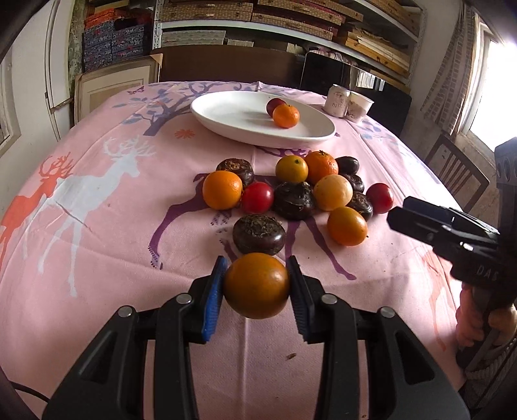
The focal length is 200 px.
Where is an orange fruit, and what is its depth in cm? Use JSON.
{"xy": [256, 285], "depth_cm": 9.3}
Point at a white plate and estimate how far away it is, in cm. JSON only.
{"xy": [233, 119], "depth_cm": 32.6}
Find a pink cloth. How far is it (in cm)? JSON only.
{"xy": [96, 226], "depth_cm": 14.6}
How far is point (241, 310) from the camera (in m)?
0.096
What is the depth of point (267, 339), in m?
0.113
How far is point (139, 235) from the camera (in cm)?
15.2
